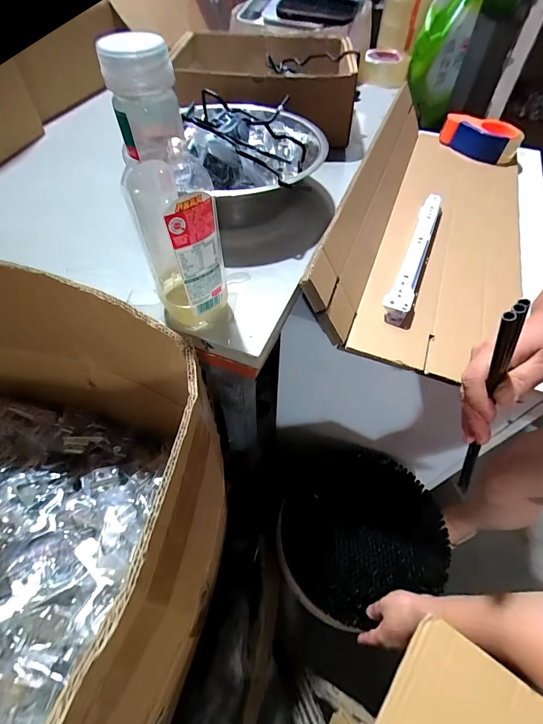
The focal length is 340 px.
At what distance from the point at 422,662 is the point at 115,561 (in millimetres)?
321

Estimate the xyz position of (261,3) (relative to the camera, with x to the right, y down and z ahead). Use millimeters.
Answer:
(-24, -887, 845)

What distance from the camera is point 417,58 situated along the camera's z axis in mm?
740

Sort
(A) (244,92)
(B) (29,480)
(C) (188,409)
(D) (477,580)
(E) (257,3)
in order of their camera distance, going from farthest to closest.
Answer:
(D) (477,580), (E) (257,3), (A) (244,92), (B) (29,480), (C) (188,409)

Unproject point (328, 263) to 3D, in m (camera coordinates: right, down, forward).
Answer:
(0.067, -0.116, 0.402)

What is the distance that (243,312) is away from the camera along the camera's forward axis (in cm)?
41.2

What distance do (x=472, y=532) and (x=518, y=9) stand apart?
128.8cm

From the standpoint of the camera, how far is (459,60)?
0.803 m

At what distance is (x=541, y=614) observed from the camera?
330mm

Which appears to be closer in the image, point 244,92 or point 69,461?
point 69,461

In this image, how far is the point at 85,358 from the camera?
45.4 cm

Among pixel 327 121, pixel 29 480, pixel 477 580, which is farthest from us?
pixel 477 580

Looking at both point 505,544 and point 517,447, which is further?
point 505,544

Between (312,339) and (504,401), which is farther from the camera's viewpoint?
(312,339)

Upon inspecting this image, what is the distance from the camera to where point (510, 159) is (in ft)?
2.301

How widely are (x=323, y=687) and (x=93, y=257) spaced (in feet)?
2.806

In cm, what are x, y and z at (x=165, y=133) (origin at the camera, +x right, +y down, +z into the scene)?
(-7.4, -16.1, 24.0)

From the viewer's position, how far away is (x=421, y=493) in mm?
639

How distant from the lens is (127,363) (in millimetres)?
434

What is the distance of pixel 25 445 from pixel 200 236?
43.0cm

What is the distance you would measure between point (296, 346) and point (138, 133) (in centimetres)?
33.8

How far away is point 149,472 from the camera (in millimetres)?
427

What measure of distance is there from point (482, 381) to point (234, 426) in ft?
1.092
